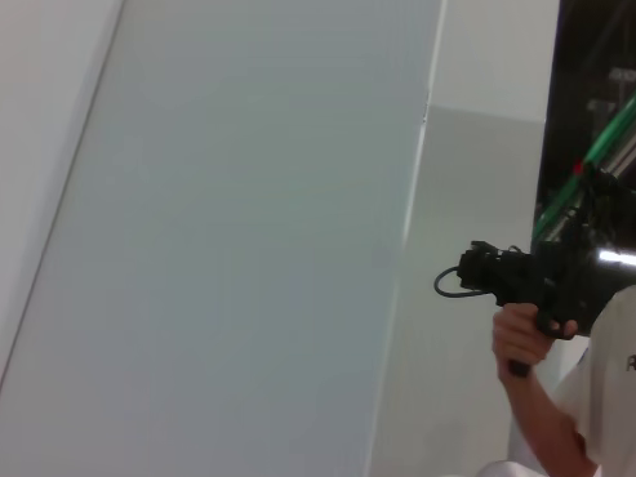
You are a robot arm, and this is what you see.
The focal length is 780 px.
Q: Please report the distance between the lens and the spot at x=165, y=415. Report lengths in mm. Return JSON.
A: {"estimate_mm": 803}
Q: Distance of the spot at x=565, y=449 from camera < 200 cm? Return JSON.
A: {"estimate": true}
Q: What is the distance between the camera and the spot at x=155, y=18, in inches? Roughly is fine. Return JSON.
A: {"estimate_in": 37}
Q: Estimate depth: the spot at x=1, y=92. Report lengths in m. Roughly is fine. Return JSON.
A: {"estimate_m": 0.71}
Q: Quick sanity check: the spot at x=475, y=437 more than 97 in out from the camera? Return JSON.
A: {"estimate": false}
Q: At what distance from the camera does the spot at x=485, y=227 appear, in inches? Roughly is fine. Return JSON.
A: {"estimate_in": 72}
